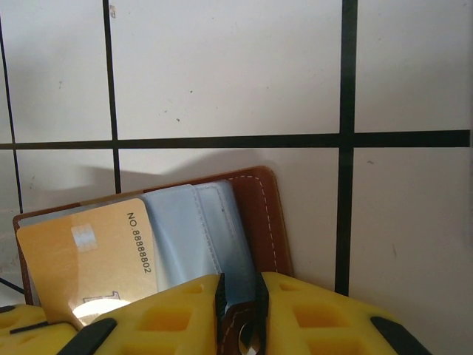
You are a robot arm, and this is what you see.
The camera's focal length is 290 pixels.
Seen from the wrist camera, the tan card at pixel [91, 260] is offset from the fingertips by 5.9 centimeters left.
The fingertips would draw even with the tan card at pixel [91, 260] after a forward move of 2.0 centimeters.
